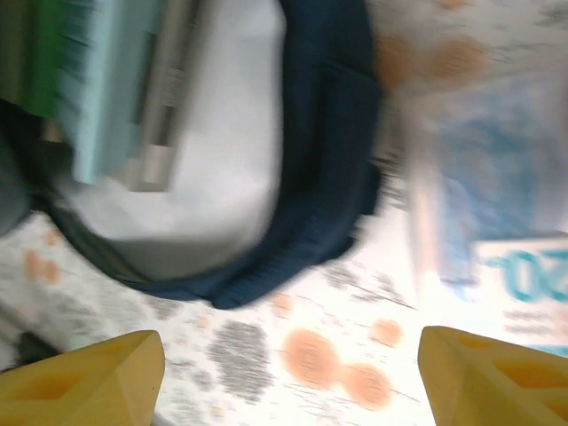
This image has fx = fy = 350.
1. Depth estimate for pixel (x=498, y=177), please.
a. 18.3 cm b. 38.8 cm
a
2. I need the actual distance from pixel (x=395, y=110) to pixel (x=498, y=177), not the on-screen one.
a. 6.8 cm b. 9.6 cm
a
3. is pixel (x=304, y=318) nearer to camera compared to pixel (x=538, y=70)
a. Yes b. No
b
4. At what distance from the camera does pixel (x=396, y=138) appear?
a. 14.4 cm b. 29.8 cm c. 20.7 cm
c
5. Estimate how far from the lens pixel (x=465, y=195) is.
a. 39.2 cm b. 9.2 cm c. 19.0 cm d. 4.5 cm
c
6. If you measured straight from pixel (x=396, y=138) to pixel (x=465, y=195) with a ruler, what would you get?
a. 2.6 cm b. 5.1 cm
b
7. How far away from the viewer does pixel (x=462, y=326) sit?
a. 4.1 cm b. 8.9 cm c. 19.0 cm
c
